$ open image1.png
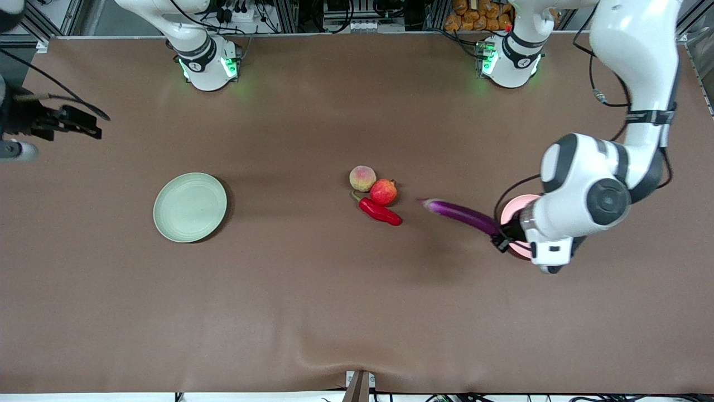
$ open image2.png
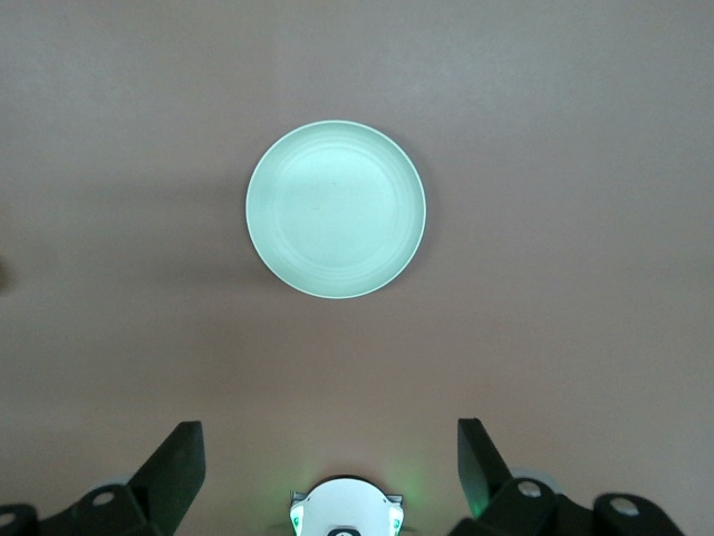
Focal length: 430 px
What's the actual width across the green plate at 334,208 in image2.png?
22.8 centimeters.

